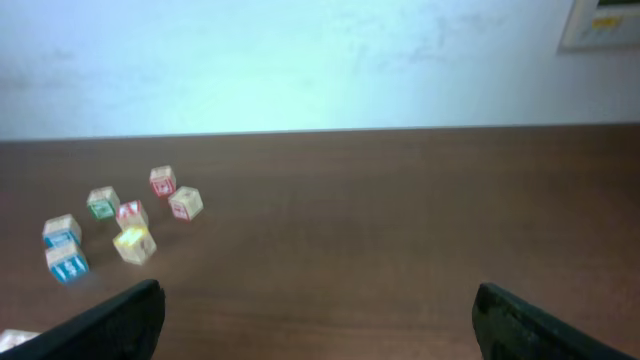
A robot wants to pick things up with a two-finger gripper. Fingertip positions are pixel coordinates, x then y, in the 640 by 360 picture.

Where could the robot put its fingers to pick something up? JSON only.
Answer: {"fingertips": [[148, 189], [182, 181]]}

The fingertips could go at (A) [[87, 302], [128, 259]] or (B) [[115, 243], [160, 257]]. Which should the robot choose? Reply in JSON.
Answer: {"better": "B", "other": "finger_hits_object"}

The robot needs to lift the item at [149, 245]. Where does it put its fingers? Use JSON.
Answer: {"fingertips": [[109, 268], [159, 229]]}

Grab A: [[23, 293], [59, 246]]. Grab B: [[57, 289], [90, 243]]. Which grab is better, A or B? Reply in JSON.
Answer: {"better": "B", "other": "misses"}

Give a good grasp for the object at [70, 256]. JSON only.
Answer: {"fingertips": [[46, 276], [95, 254]]}

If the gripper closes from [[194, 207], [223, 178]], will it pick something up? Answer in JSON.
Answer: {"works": false, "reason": "finger_hits_object"}

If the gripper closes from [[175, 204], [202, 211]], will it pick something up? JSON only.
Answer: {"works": true}

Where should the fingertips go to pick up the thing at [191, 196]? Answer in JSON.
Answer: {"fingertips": [[157, 215], [218, 202]]}

